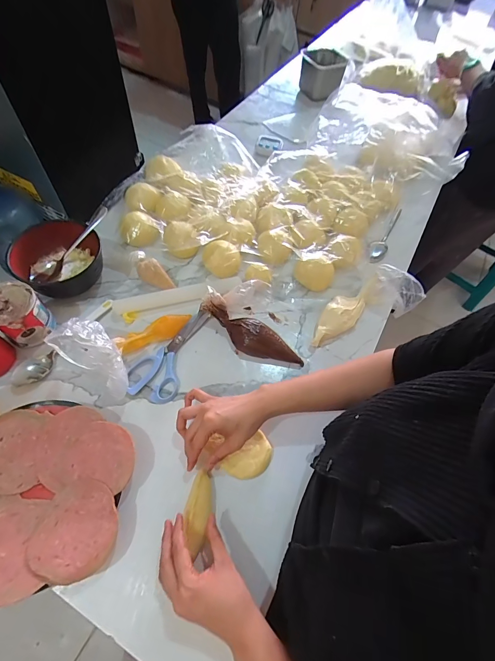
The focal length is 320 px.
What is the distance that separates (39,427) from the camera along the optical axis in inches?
17.66

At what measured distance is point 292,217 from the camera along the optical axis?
651 millimetres

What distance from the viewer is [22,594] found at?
0.349m

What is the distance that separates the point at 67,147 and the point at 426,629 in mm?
1990

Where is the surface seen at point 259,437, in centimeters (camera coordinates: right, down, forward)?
(1.7, 15.6, 47.3)

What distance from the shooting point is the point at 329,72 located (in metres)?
0.885

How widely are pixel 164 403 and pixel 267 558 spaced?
249 mm

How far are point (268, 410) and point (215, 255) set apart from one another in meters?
0.301

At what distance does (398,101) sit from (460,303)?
4.118 feet

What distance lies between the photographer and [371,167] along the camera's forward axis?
717 millimetres

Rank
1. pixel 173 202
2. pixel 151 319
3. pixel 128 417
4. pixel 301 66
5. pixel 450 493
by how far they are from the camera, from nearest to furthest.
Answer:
pixel 450 493 < pixel 128 417 < pixel 151 319 < pixel 173 202 < pixel 301 66

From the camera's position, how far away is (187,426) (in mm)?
459

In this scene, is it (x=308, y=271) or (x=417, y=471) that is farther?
(x=308, y=271)

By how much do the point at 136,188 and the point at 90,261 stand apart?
0.185 metres

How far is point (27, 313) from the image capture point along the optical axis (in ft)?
1.566

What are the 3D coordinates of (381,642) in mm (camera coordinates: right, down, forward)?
(75, 174, 181)

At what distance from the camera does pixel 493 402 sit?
177 mm

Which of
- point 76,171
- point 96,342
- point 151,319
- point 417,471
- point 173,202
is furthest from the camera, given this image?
point 76,171

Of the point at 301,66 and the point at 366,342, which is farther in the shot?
the point at 301,66

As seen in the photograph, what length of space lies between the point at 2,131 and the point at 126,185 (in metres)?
0.853

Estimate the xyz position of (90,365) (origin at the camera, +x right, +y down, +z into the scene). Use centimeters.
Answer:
(-20.9, 4.7, 43.1)

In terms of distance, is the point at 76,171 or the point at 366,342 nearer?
the point at 366,342

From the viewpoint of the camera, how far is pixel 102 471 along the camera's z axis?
1.384 feet
